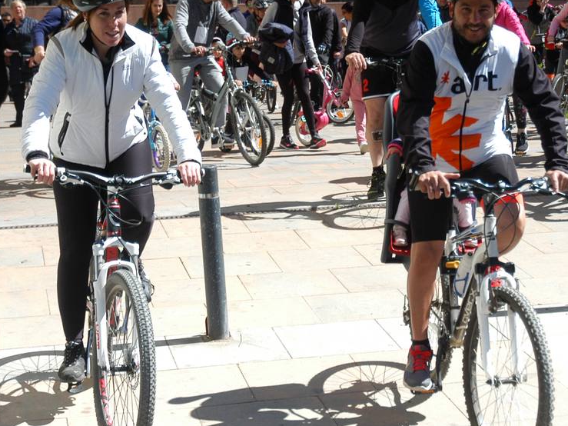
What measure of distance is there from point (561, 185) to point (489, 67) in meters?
0.60

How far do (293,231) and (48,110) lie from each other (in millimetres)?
4175

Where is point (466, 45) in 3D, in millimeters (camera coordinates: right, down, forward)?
(742, -682, 4771)

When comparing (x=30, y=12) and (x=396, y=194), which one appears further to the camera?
(x=30, y=12)

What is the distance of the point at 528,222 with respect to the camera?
357 inches

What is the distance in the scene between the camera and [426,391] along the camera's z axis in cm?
508

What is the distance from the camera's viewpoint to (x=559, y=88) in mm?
15005

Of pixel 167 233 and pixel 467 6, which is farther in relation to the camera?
pixel 167 233

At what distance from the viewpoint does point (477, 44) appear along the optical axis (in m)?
4.77

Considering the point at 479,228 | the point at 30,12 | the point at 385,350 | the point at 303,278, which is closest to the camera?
the point at 479,228

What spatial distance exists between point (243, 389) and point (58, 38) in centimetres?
179

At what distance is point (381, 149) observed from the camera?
389 inches

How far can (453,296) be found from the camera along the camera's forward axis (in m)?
4.90

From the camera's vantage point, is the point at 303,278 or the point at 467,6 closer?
the point at 467,6

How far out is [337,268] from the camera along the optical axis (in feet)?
25.6

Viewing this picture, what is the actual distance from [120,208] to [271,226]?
420 cm

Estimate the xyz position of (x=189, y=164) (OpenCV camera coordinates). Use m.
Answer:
(-0.37, -0.19, 4.67)

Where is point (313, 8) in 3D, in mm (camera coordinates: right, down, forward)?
(382, -2599, 15024)

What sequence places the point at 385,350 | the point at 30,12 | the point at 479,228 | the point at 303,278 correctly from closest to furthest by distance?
the point at 479,228, the point at 385,350, the point at 303,278, the point at 30,12

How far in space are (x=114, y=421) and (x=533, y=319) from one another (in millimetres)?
1735

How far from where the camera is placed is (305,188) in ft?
35.6

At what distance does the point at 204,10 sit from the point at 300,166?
1914 millimetres

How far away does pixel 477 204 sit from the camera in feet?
15.5
